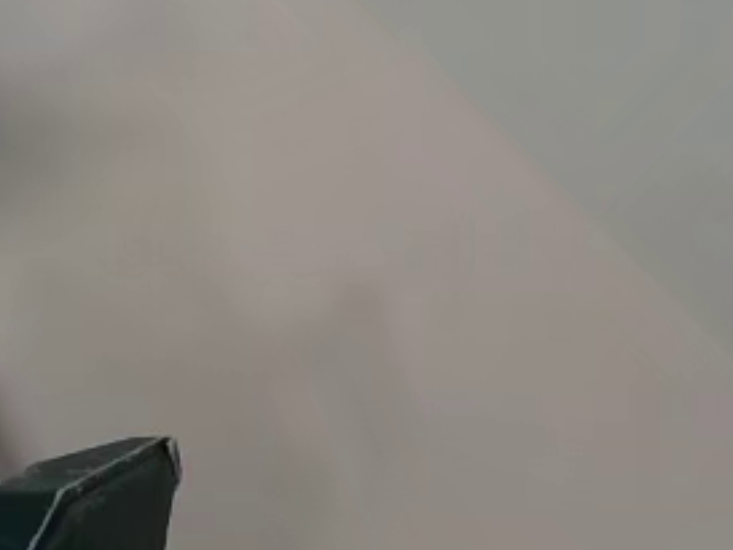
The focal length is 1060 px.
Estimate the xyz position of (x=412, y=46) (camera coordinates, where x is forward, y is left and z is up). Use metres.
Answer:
(0.423, -0.018, 0.089)

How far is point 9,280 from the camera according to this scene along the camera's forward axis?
0.296 meters

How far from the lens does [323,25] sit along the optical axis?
41.8cm

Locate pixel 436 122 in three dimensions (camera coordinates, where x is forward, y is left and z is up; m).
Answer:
(0.394, -0.026, 0.056)

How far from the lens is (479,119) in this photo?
40.2cm

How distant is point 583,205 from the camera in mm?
383

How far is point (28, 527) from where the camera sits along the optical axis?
0.237 feet

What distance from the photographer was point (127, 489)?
0.289 feet

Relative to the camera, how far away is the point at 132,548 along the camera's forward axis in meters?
0.090

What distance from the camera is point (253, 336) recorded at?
11.96 inches

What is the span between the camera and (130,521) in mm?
89
